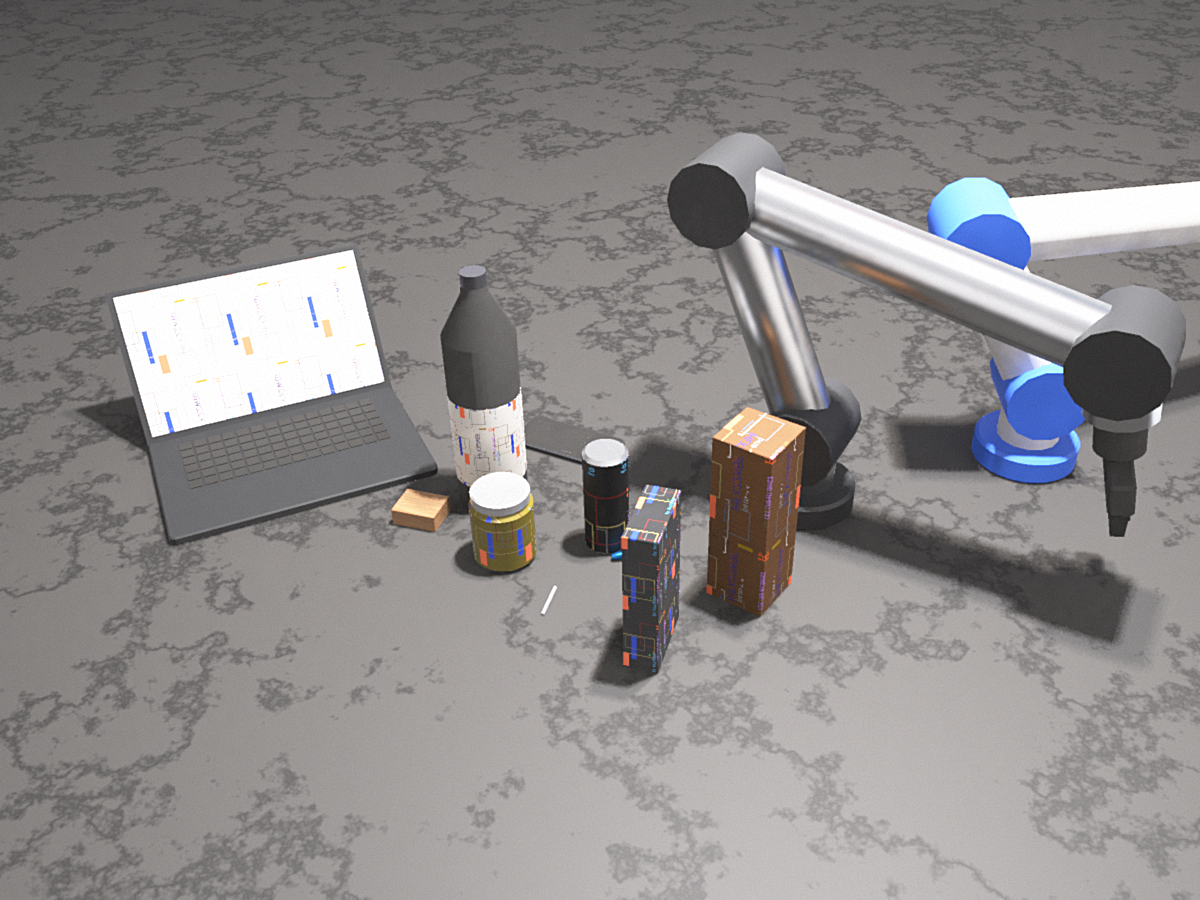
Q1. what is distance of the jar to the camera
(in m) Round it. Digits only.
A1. 1.3

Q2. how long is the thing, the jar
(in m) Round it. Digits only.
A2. 0.1

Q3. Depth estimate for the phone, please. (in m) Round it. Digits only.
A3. 1.5

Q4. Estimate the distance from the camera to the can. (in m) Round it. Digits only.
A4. 1.3

